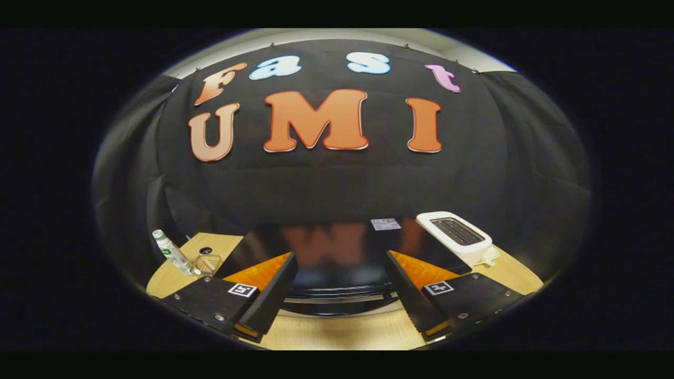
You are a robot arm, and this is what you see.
| line length the spot at pixel x=346, y=283 to the small square black-and-white marker tag at x=243, y=289 | 0.129 m |
| the spot at pixel x=437, y=222 camera depth | 0.398 m |
| the small square black-and-white marker tag at x=243, y=289 camera range | 0.071 m |
| the spot at pixel x=319, y=177 z distance from camera | 0.612 m |
| far object the spot at pixel x=418, y=270 vs the spot at pixel x=303, y=169 | the spot at pixel x=303, y=169 |
| the spot at pixel x=346, y=283 distance from lens | 0.172 m |
